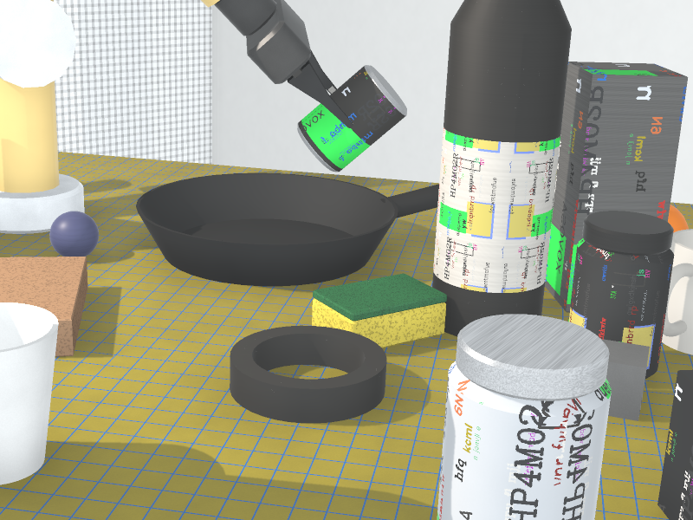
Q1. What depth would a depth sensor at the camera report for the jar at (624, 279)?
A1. 730 millimeters

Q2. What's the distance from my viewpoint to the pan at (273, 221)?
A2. 1090 millimeters

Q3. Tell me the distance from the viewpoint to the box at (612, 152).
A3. 850 millimeters

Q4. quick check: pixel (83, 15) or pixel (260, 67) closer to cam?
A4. pixel (260, 67)

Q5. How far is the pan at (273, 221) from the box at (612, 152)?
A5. 373 millimeters

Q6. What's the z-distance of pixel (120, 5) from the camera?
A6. 4384 millimeters

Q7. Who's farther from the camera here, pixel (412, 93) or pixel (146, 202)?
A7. pixel (412, 93)

